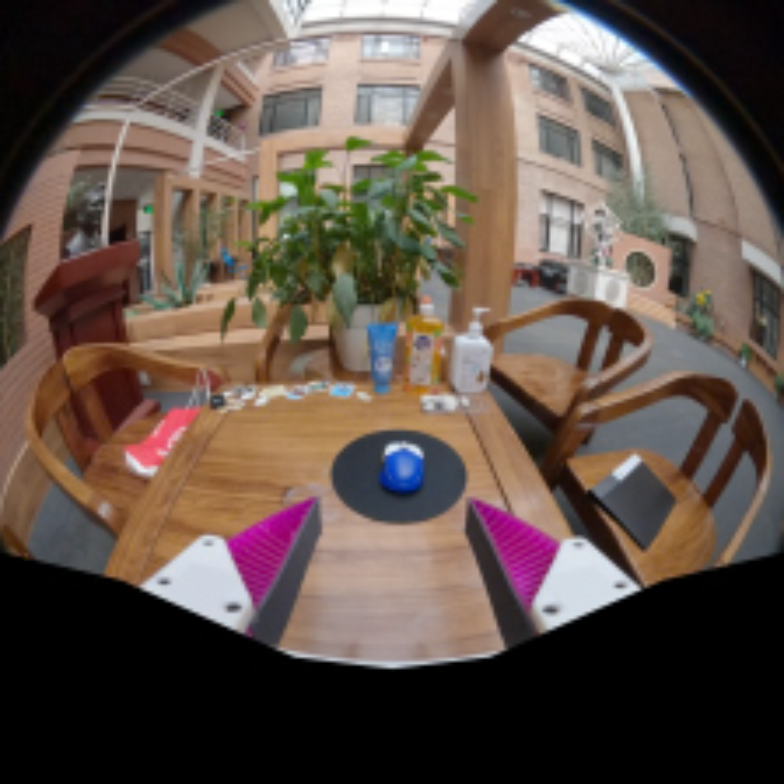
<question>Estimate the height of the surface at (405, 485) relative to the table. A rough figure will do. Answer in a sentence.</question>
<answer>Measured up from the table, the surface at (405, 485) is at 0.02m.</answer>
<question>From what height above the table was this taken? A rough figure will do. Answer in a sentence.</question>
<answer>The camera is 0.34m above the table.</answer>
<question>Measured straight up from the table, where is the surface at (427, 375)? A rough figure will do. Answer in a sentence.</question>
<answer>Measured up from the table, the surface at (427, 375) is at 0.05m.</answer>
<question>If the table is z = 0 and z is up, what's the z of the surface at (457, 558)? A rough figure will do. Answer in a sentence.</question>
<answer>Relative to the table, the height of the surface at (457, 558) is 0.00m.</answer>
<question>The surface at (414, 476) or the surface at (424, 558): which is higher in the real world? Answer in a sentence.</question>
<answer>Of the surface at (414, 476) and the surface at (424, 558), the surface at (414, 476) is higher.</answer>
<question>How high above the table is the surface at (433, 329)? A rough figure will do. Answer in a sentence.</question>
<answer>Relative to the table, the height of the surface at (433, 329) is 0.15m.</answer>
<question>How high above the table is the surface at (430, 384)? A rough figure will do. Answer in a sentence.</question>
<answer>The surface at (430, 384) is 0.02m above the table.</answer>
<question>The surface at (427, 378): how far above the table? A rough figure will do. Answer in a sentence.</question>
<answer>Measured up from the table, the surface at (427, 378) is at 0.04m.</answer>
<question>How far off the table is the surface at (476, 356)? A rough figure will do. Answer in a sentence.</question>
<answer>The surface at (476, 356) is 0.09m above the table.</answer>
